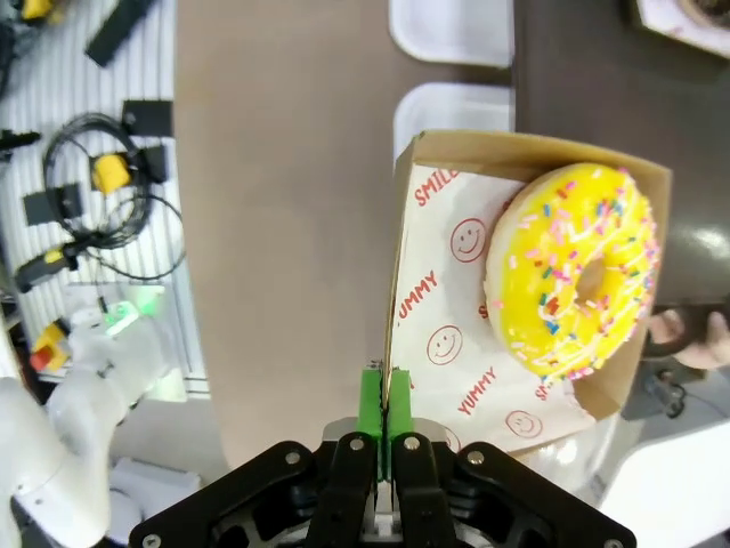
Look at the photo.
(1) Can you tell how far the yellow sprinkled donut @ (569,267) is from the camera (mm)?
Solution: 134 mm.
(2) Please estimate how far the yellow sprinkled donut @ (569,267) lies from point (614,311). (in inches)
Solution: 1.6 in.
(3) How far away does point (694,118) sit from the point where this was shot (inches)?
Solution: 9.0 in.
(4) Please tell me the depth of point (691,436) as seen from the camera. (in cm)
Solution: 61.9 cm.
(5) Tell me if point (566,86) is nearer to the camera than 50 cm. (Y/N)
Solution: Y.
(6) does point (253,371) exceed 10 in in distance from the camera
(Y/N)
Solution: Y.
